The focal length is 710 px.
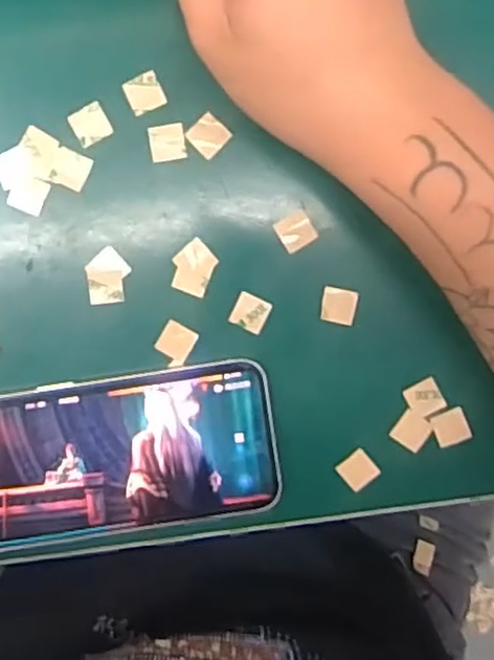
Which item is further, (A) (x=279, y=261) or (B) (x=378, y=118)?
(A) (x=279, y=261)

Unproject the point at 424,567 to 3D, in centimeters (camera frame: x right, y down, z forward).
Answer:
(12.4, 16.6, 50.3)

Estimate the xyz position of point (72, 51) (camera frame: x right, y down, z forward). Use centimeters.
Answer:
(-7.5, -12.0, 30.2)

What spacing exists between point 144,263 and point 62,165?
0.06m

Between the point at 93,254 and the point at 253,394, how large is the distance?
9.5cm

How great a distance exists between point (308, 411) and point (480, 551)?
293 millimetres

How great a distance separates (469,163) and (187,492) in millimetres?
183

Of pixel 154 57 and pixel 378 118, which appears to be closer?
pixel 378 118

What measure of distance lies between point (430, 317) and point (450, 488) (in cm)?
8.1

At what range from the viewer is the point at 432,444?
0.33 m

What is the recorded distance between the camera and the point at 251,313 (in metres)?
0.32

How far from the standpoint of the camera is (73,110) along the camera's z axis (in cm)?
30.5

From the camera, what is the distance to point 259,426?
321mm

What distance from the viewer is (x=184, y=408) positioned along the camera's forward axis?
1.041 ft

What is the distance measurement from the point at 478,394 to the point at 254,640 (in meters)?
0.15

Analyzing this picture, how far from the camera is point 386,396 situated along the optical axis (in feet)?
1.08

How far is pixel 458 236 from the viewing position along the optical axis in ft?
0.85

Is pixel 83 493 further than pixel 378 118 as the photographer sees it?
Yes

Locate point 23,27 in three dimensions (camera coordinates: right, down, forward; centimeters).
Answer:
(-9.6, -12.9, 30.0)

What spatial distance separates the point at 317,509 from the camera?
334mm

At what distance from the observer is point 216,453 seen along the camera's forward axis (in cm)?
32.1
